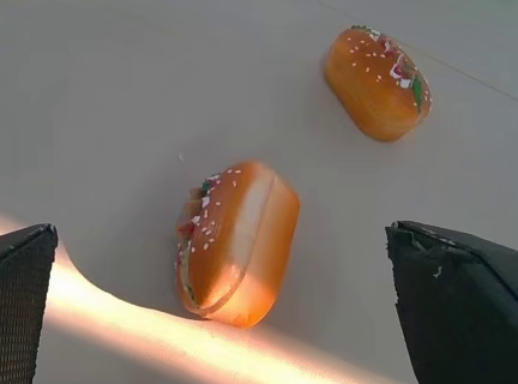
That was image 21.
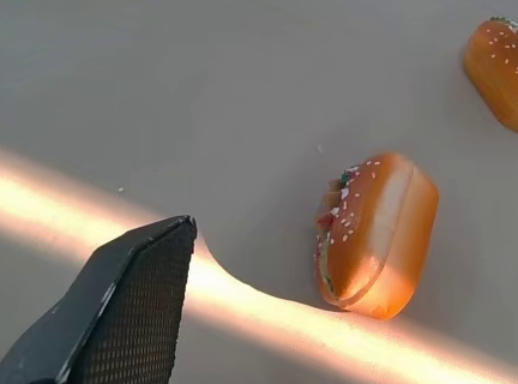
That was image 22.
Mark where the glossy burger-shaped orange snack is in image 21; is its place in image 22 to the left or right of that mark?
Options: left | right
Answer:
right
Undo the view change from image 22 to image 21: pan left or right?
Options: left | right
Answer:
left
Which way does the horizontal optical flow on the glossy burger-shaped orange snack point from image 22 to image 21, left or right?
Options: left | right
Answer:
left
